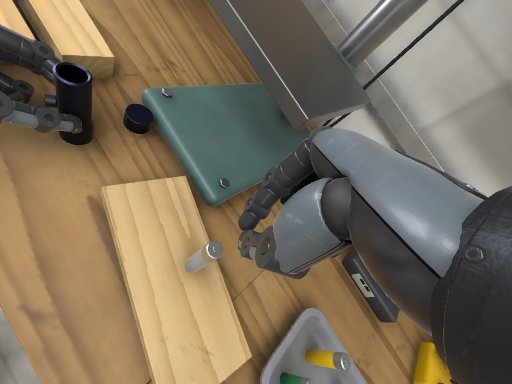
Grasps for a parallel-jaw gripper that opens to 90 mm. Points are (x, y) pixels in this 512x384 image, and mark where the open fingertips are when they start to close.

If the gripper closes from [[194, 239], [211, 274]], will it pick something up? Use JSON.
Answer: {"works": true}

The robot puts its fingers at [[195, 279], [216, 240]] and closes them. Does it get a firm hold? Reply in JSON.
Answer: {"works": true}

